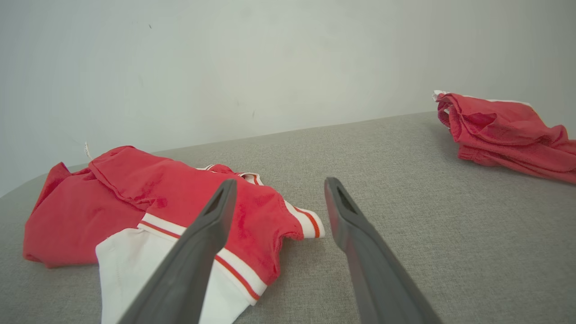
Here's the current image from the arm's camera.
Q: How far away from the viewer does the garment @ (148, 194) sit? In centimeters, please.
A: Around 25.8 centimeters.
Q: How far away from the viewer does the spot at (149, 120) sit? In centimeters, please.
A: Around 61.6 centimeters.
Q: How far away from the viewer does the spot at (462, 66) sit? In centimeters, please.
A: Around 51.3 centimeters.
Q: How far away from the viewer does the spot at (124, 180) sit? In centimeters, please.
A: Around 27.7 centimeters.
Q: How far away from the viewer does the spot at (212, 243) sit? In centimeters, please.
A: Around 8.0 centimeters.
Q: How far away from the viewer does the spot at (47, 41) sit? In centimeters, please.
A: Around 52.4 centimeters.
